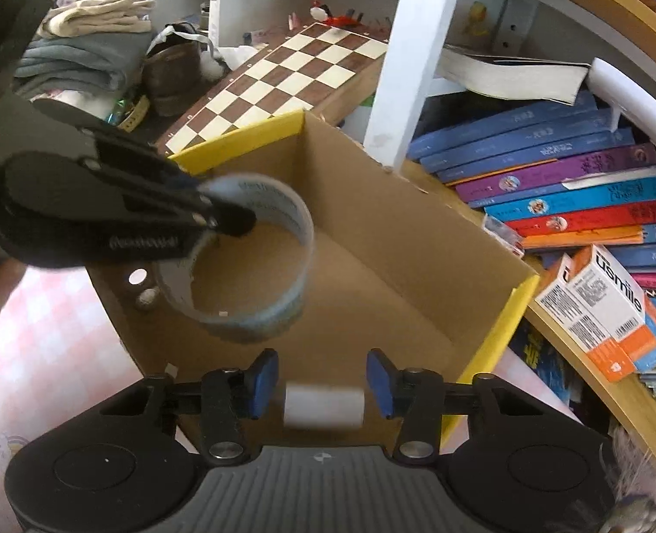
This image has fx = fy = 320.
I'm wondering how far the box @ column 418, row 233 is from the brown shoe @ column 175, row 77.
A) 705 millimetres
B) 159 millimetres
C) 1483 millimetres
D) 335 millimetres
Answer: D) 335 millimetres
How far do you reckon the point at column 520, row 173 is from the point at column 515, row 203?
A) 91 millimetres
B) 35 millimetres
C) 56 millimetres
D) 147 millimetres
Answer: B) 35 millimetres
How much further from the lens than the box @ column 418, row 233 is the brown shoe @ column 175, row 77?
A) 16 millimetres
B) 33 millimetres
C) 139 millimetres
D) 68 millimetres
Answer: D) 68 millimetres
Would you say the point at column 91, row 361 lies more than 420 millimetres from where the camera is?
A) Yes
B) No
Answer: B) No
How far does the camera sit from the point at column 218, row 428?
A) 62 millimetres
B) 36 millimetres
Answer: A) 62 millimetres
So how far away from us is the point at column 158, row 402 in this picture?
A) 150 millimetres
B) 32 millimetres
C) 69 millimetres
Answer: C) 69 millimetres
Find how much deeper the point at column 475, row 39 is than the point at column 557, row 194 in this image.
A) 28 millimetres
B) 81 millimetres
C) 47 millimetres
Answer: C) 47 millimetres
